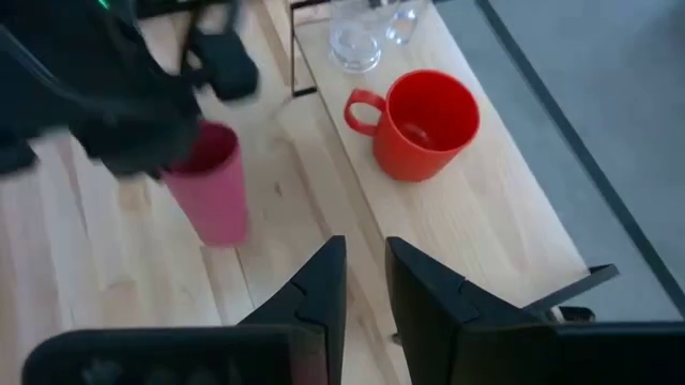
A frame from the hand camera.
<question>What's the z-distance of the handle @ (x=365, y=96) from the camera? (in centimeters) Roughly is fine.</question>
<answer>32 cm</answer>
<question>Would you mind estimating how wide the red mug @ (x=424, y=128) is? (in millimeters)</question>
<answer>103 mm</answer>
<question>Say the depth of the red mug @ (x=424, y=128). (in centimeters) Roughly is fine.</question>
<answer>38 cm</answer>
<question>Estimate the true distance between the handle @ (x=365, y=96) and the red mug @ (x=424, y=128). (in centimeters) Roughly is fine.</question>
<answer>9 cm</answer>
